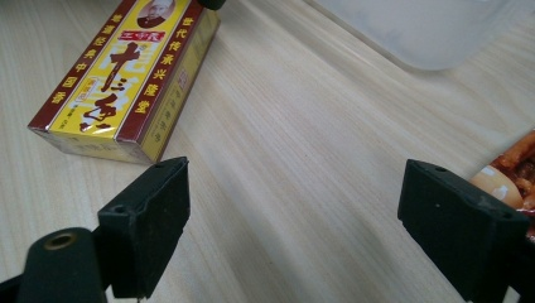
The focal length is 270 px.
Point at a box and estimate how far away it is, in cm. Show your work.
Pixel: (119, 76)
Edges: (81, 55), (185, 100)
Size in the image = √((185 - 81)² + (100 - 55)²) = 113 px
Actual size ≈ 6.0 cm
Depth = focal length × actual size / size in the image = 270 × 6.0 / 113 = 14.3 cm
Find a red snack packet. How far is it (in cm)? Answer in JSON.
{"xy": [514, 167], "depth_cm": 11.9}
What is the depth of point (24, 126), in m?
0.164
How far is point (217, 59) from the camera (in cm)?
17.8
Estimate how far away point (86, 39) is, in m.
0.200
